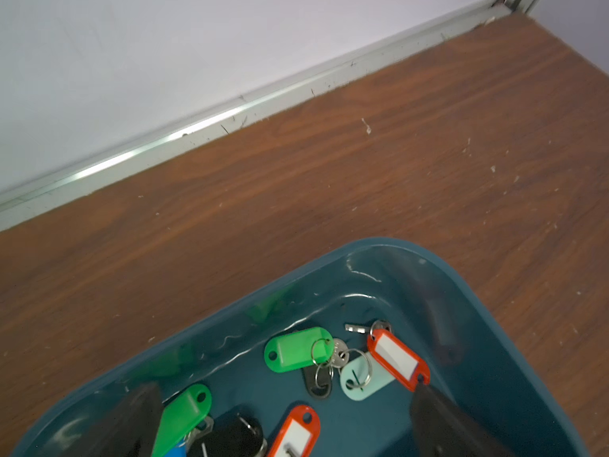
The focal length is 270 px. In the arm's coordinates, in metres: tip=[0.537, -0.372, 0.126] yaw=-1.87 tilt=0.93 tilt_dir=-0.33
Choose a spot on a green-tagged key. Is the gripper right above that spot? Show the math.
Green-tagged key: at (288, 350)
Spot straight below the gripper: (275, 385)
Gap right in the image ~ 0.008 m
Gap up in the image ~ 0.020 m
Image right, in the arm's axes = (cos(yaw), sin(yaw)) = (cos(-1.87), sin(-1.87)) = (-0.295, -0.956)
Image up, in the arm's axes = (-sin(yaw), cos(yaw)) = (0.956, -0.295)
Move = gap right * image right + gap up * image up = 0.008 * (-0.295, -0.956) + 0.020 * (0.956, -0.295) = (0.017, -0.014) m
Goal = tip + move = (0.537, -0.372) + (0.017, -0.014) = (0.554, -0.386) m
Distance to move = sqrt(0.017**2 + (-0.014)**2) = 0.022 m
Lined up (within 0.02 m)? 0.022 >= 0.02, so no
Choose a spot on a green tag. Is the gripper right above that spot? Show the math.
Green tag: at (188, 409)
Spot straight below the gripper: (275, 385)
Gap right in the image ~ -0.056 m
Gap up in the image ~ -0.013 m
Image right, in the arm's axes = (cos(yaw), sin(yaw)) = (cos(-1.87), sin(-1.87)) = (-0.295, -0.956)
Image up, in the arm's axes = (-sin(yaw), cos(yaw)) = (0.956, -0.295)
Move = gap right * image right + gap up * image up = -0.056 * (-0.295, -0.956) + (-0.013) * (0.956, -0.295) = (0.004, 0.057) m
Goal = tip + move = (0.537, -0.372) + (0.004, 0.057) = (0.541, -0.315) m
Distance to move = sqrt(0.004**2 + 0.057**2) = 0.057 m
Lined up (within 0.02 m)? 0.057 >= 0.02, so no
